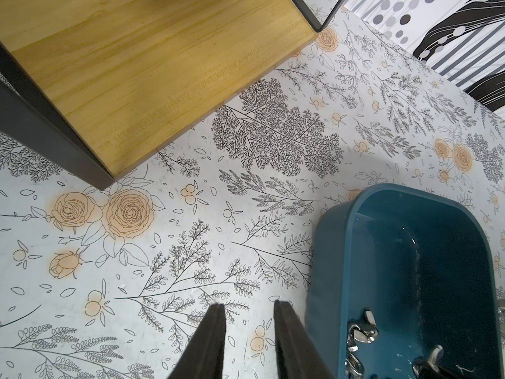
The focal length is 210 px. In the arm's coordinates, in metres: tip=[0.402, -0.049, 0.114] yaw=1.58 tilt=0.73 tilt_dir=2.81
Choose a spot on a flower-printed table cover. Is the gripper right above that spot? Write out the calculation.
Flower-printed table cover: pixel (83, 277)
Where the gripper would land: (213, 275)
Error right in the picture ≈ -0.100 m
Error up in the picture ≈ 0.004 m
Picture right, in the arm's axes = (cos(yaw), sin(yaw)) = (cos(1.58), sin(1.58)) = (-0.009, 1.000)
Picture up, in the arm's axes = (-sin(yaw), cos(yaw)) = (-1.000, -0.009)
Move = error right * picture right + error up * picture up = -0.100 * (-0.009, 1.000) + 0.004 * (-1.000, -0.009) = (-0.003, -0.100) m
Target = tip + move = (0.402, -0.049) + (-0.003, -0.100) = (0.399, -0.149) m
Length of the move = sqrt((-0.003)^2 + (-0.100)^2) = 0.100 m
Lined up (within 0.02 m)? 0.100 >= 0.02, so no
